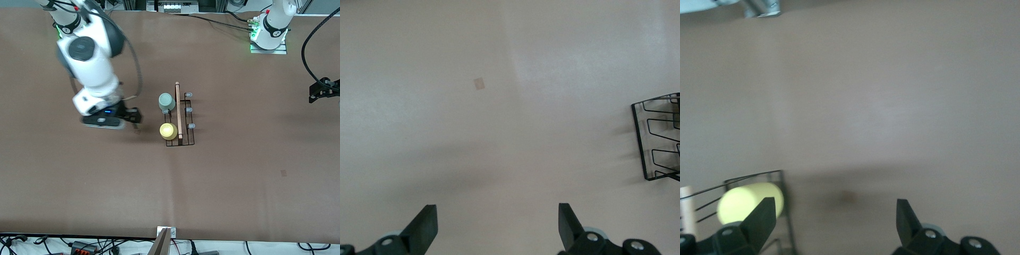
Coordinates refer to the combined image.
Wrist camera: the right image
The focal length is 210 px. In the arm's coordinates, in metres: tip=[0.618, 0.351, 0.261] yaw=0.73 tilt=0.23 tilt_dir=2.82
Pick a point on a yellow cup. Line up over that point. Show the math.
Yellow cup: at (741, 203)
Going straight down, the gripper lands at: (860, 167)
Error right in the image ≈ -0.169 m
Error up in the image ≈ -0.038 m
Image right, in the arm's axes = (cos(yaw), sin(yaw)) = (cos(0.73), sin(0.73)) = (0.745, 0.667)
Image up, in the arm's axes = (-sin(yaw), cos(yaw)) = (-0.667, 0.745)
Move = error right × image right + error up × image up = -0.169 × (0.745, 0.667) + (-0.038) × (-0.667, 0.745) = (-0.101, -0.141) m
Target = tip + move = (0.618, 0.351) + (-0.101, -0.141) = (0.517, 0.210) m
Length of the move = √((-0.101)² + (-0.141)²) = 0.173 m
Lined up to begin with (within 0.02 m)? 0.173 ≥ 0.02, so no
